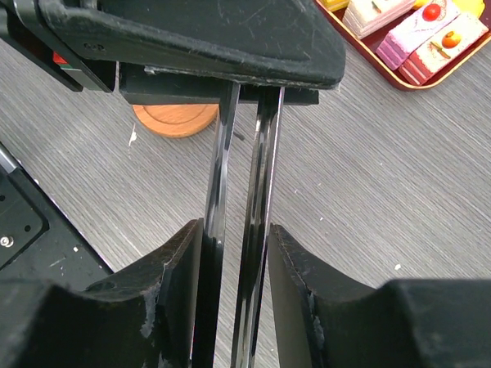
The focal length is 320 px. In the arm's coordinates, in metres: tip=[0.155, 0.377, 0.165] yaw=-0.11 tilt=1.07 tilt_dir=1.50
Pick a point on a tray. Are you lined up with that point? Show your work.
Tray: pixel (367, 46)
Spot straight below the gripper: (234, 231)
Offset right in the picture: about 0.118 m
Offset up in the picture: about 0.195 m
Picture right, in the arm's axes = (cos(yaw), sin(yaw)) = (cos(-0.11), sin(-0.11)) = (0.994, -0.110)
Picture up, in the arm's axes = (-sin(yaw), cos(yaw)) = (0.110, 0.994)
Move = offset right * picture right + offset up * picture up = 0.118 * (0.994, -0.110) + 0.195 * (0.110, 0.994) = (0.139, 0.181) m
Target = tip + move = (0.155, 0.377) + (0.139, 0.181) = (0.294, 0.558) m
Distance to move = sqrt(0.139^2 + 0.181^2) = 0.228 m
Lined up (within 0.02 m)? 0.228 >= 0.02, so no
